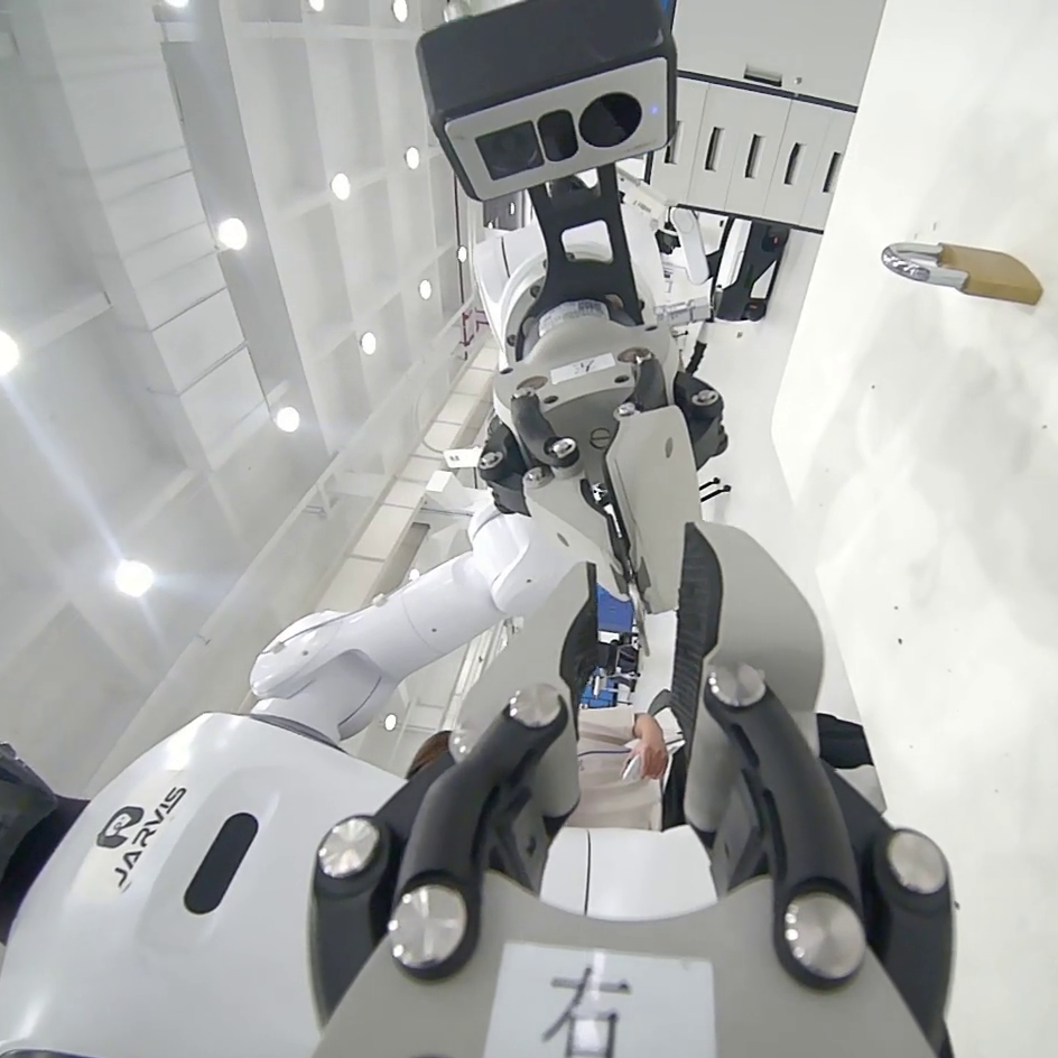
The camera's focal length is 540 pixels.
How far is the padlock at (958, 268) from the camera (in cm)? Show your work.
Physical span ≈ 6.7 cm
Edges: (880, 256), (1039, 282)
Span in pixels = √((1039 - 880)² + (282 - 256)²) = 161 px
Depth = focal length × physical span / span in pixels = 540 × 6.7 / 161 = 22.5 cm
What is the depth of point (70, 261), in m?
2.436
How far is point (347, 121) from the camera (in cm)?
383.3
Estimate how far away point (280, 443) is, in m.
4.072
